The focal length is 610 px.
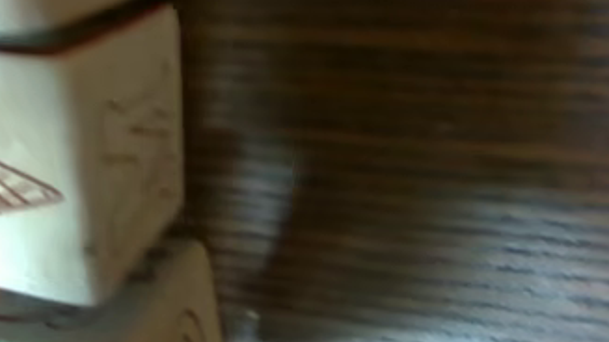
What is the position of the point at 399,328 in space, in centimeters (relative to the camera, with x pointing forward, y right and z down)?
(9.7, 1.5, 2.5)

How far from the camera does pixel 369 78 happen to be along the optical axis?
0.082 metres

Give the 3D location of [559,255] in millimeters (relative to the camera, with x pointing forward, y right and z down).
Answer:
(86, 34, 12)

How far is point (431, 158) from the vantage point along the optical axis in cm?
8.4

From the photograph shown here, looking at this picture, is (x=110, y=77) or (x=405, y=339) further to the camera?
(x=405, y=339)

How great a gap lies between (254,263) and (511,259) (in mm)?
38

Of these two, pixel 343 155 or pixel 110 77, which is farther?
pixel 343 155

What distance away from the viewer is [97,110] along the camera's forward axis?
0.207ft

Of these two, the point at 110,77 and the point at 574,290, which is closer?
the point at 110,77

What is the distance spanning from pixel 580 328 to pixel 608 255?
0.041 feet

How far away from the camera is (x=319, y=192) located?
0.090m

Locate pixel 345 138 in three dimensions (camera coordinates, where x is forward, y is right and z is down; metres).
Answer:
(0.086, 0.005, -0.004)

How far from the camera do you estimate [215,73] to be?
0.281 feet

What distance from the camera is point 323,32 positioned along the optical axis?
80mm

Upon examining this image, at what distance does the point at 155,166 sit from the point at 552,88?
5.0 centimetres

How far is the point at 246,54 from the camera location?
8.4 centimetres

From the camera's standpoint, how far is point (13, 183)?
6.3 centimetres

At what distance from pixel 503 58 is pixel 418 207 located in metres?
0.023

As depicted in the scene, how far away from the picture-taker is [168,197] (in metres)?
0.085
